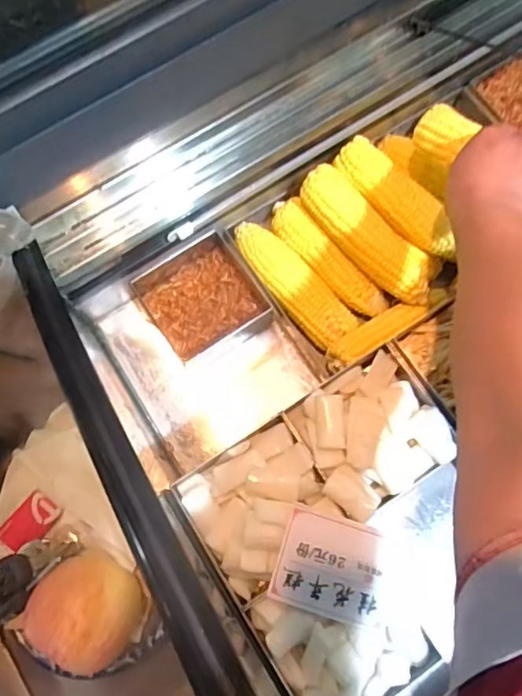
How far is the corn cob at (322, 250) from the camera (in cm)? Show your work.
Opposite edges: (276, 204), (375, 316)
True size ≈ 17.9 cm
Size in pixels = √((375 - 276)² + (316 - 204)²) = 149 px
Focal length ≈ 540 px
Depth = focal length × true size / size in pixels = 540 × 17.9 / 149 = 64.9 cm
